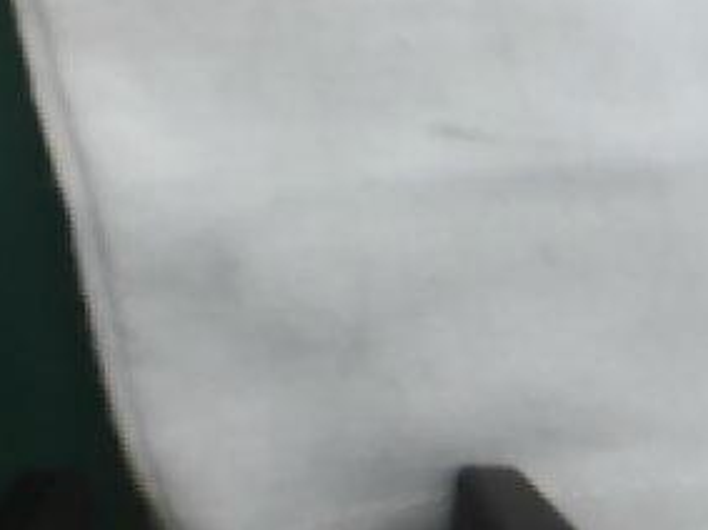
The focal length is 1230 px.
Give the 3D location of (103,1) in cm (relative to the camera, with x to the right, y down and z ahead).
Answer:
(-2.0, -2.2, 10.0)

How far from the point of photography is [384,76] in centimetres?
10.6

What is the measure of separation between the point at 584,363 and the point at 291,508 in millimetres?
31

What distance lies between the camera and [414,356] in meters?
0.115

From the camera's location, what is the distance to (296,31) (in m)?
0.104

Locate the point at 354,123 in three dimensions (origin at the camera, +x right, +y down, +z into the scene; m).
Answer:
(0.000, -0.012, 0.107)

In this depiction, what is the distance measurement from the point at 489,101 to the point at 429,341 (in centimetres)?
2.3

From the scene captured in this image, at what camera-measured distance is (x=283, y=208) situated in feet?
0.353

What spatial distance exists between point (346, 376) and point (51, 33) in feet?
0.133

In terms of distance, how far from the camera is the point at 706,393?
0.401 feet

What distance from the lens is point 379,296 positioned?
11.2 centimetres

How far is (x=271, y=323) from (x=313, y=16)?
0.028 metres

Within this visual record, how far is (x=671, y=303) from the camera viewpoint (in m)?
0.118

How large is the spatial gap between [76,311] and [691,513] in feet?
0.208

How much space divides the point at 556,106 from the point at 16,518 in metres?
0.058

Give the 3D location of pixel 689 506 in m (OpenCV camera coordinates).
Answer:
(0.033, 0.024, 0.126)

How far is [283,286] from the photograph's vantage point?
0.110m

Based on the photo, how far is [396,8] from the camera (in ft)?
0.343
